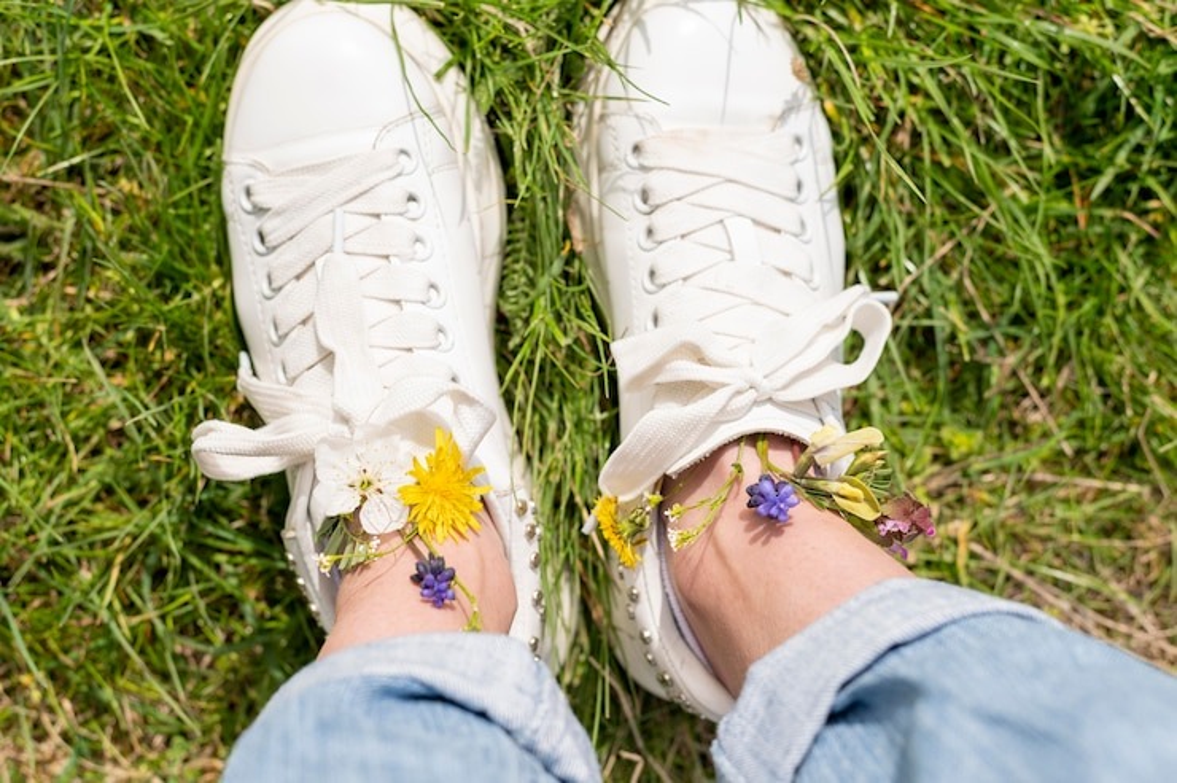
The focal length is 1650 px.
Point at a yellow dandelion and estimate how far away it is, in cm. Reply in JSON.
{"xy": [442, 492], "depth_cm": 54.6}
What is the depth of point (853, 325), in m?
0.59
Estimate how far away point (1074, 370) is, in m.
0.68
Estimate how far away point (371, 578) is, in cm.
54.3
